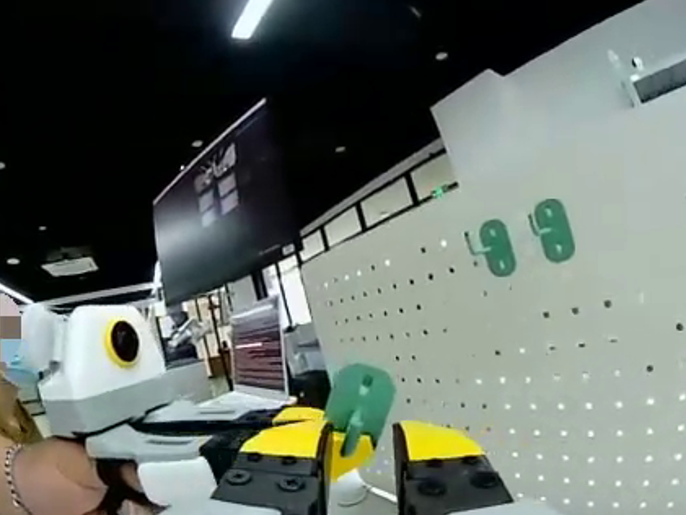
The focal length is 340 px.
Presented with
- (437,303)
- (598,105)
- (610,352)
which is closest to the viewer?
(610,352)

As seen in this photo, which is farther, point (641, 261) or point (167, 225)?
point (167, 225)

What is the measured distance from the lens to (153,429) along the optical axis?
147mm

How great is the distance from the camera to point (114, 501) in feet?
0.381

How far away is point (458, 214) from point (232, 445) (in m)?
0.241

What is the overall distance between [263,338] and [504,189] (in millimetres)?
719

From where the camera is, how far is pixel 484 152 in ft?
8.692

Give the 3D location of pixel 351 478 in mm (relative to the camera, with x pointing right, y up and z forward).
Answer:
(10, -381, 507)

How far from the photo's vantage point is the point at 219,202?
0.782 metres

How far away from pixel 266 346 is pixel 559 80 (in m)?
2.761

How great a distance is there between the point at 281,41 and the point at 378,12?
0.744 m

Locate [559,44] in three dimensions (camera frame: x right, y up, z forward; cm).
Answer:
(172.9, 173.8, 198.2)

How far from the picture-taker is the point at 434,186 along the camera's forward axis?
3745mm

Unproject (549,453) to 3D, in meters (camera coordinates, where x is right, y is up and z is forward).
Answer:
(0.174, -0.168, 0.219)

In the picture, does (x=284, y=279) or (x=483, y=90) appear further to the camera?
(x=284, y=279)

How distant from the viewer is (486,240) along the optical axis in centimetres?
25.9

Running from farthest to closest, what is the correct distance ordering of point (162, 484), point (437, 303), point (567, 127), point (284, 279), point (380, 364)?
point (284, 279), point (567, 127), point (380, 364), point (437, 303), point (162, 484)

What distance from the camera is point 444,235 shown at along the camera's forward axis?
29.4 centimetres

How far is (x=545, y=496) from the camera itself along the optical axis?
0.719 feet

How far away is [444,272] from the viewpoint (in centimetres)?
29.9

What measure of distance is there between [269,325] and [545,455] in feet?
2.247

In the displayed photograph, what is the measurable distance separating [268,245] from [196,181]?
34.2cm

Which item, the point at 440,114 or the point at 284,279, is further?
the point at 284,279
